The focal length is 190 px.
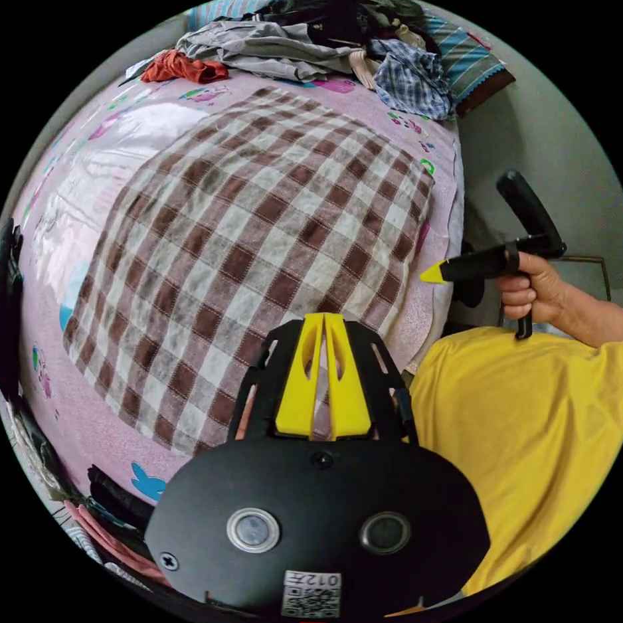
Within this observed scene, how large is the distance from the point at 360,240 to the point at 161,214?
262 millimetres

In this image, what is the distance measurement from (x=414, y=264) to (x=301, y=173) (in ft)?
0.786

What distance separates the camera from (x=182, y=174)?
0.577ft

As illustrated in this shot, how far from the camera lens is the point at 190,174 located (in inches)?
7.04

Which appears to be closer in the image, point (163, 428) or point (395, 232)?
point (163, 428)

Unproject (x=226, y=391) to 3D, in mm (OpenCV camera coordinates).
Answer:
(-98, 91, 191)

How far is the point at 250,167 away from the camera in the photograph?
20.6cm

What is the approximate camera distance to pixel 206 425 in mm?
184

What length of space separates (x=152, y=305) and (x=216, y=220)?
5.04 inches

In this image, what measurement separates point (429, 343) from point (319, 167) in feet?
1.107

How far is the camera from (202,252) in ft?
0.631

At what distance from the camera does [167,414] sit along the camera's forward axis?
0.564 feet

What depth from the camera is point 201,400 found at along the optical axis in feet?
0.612

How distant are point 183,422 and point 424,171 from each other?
60.5 centimetres

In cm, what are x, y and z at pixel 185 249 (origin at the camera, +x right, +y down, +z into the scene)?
(-15.1, -7.5, 18.9)

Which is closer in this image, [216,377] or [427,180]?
[216,377]

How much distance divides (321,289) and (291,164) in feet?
0.615

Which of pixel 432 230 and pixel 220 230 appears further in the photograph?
pixel 432 230

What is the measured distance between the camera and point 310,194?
220 millimetres

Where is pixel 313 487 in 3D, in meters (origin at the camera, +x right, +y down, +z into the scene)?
(0.000, 0.048, 0.038)

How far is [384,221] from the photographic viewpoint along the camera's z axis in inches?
9.48
